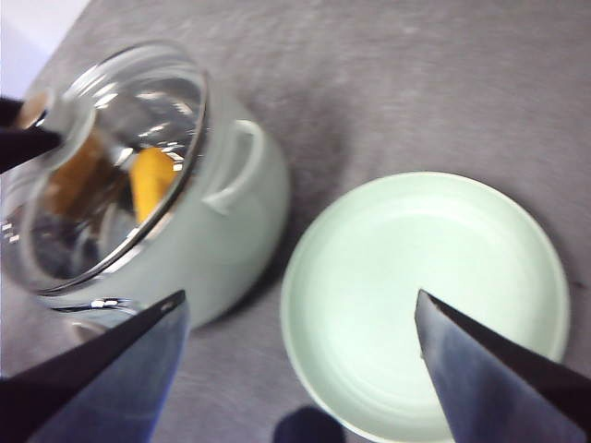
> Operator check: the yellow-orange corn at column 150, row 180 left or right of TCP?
left
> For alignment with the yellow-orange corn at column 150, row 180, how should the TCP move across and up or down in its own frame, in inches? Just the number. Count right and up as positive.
[-5.7, -1.4]
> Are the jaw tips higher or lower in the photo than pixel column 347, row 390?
higher
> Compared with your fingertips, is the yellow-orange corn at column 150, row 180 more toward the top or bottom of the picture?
top
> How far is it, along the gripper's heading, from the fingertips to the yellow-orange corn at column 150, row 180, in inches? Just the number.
10.5
